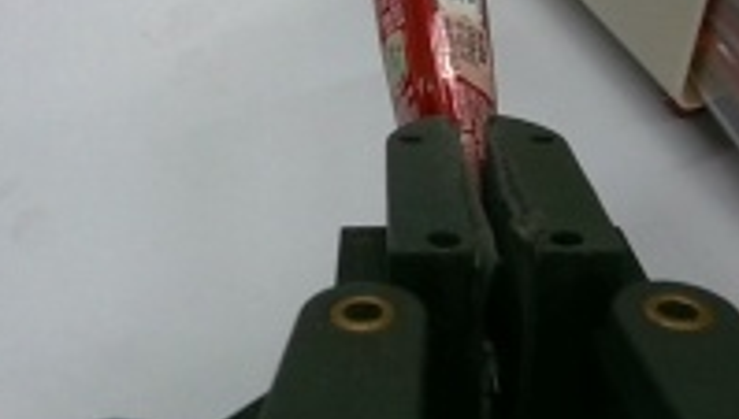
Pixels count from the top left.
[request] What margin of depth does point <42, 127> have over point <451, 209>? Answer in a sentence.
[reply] Taking point <451, 209> as the reference, point <42, 127> is farther away by 19.6 cm.
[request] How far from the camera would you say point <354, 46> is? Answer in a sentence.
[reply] Looking through the camera, point <354, 46> is about 29.2 cm away.
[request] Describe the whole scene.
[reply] A dark gripper with two jaws reaches in from the bottom of the view and holds a shiny red packet. The surface below is plain and pale. Part of a cream-coloured object and something clear with a reddish tint show at the upper right.
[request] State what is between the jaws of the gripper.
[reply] The end of a shiny red packet is between the jaws.
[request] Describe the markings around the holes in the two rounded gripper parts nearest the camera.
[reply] Each hole is ringed by a brass-coloured metal rim.
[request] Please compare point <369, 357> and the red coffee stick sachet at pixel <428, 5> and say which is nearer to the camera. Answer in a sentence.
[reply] Looking at point <369, 357> and the red coffee stick sachet at pixel <428, 5>, what sits nearer the lens is point <369, 357>.
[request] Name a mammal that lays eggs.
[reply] The platypus is a mammal that lays eggs.
